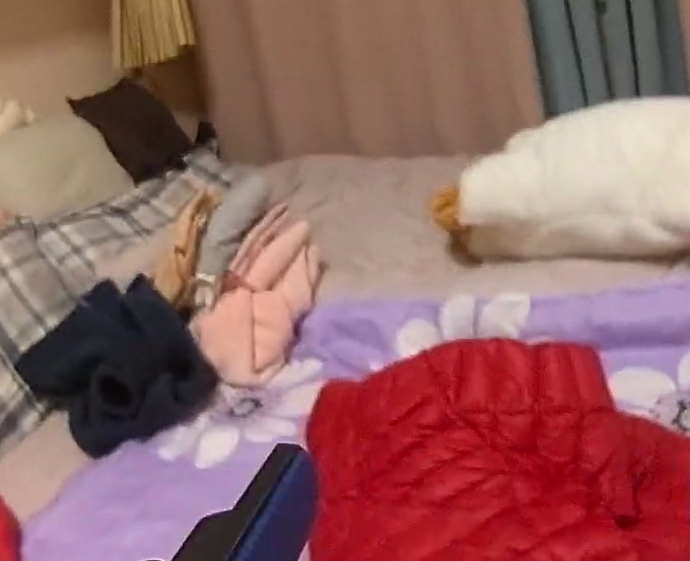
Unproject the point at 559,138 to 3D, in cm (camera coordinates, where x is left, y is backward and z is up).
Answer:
(-26.6, -73.9, 18.2)

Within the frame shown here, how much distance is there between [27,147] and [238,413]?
90.2cm

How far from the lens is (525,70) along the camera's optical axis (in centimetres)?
121.7

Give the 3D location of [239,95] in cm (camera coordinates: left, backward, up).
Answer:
(30.2, -162.9, 48.9)

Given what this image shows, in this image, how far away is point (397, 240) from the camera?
977 mm

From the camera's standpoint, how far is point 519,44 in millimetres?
1204

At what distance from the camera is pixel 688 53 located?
98.0cm

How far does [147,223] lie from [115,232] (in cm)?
7.4

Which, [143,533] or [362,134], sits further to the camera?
[362,134]

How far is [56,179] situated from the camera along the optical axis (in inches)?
49.69

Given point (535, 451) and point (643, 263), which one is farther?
point (643, 263)

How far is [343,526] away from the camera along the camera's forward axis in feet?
1.300

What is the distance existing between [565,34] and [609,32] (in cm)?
8.9

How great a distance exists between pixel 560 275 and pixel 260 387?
0.405 metres

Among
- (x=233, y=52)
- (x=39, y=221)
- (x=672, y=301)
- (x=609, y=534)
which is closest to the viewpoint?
(x=609, y=534)

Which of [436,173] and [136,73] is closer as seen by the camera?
[436,173]

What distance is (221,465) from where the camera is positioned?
0.666 metres

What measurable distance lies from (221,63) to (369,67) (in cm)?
45.3

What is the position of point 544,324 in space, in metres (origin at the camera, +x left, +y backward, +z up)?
(-0.214, -0.646, -0.048)

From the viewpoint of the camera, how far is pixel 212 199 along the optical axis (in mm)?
963

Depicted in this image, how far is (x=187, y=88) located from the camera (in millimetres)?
1715

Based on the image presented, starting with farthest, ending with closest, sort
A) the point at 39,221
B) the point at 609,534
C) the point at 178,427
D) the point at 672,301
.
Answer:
the point at 39,221 > the point at 178,427 > the point at 672,301 > the point at 609,534

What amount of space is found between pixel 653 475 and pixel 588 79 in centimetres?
98.4
